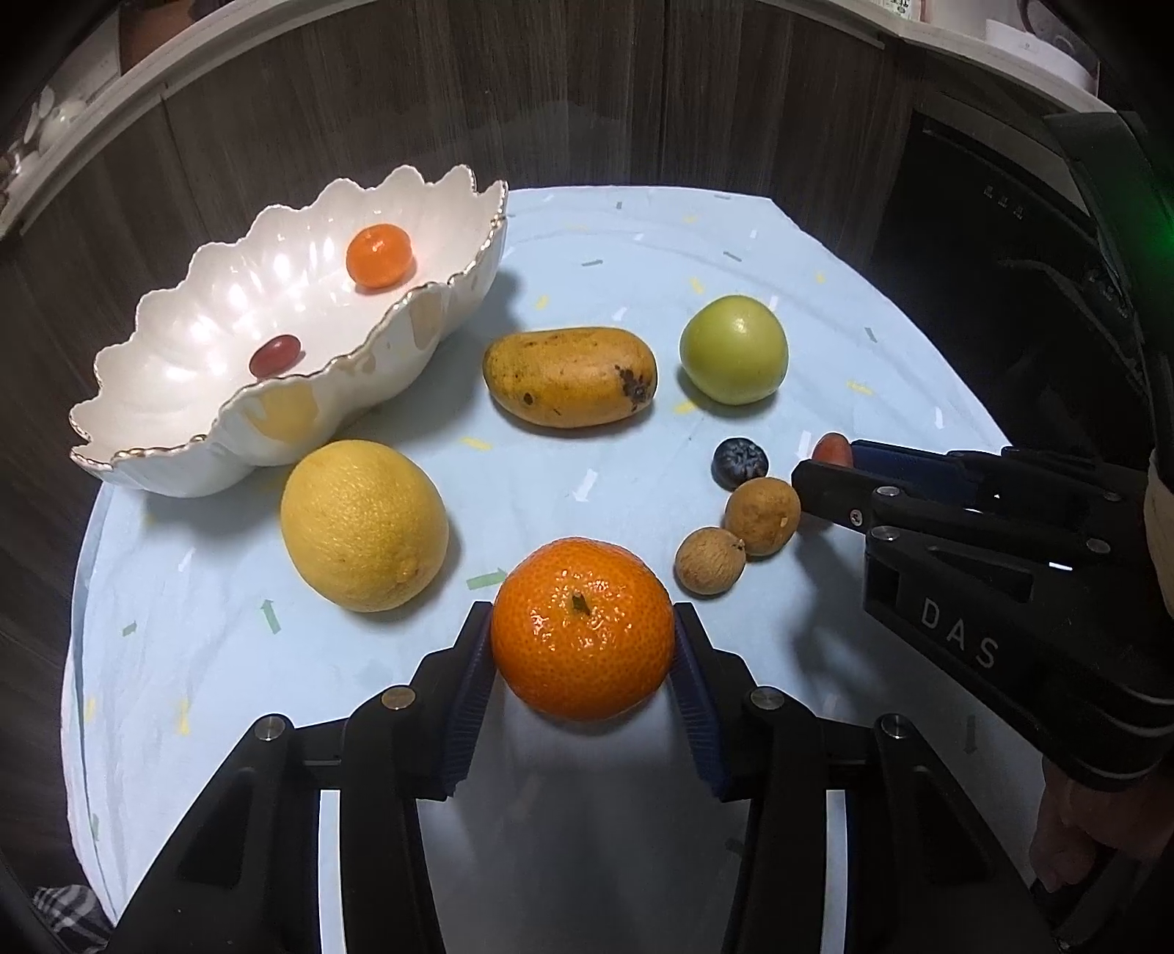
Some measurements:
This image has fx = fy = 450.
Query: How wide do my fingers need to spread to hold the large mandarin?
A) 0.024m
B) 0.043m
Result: B)
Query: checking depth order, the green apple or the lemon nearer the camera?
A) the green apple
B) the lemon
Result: B)
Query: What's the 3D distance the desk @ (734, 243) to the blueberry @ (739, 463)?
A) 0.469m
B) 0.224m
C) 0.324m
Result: B)
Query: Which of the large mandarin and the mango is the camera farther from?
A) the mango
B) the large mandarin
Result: A)
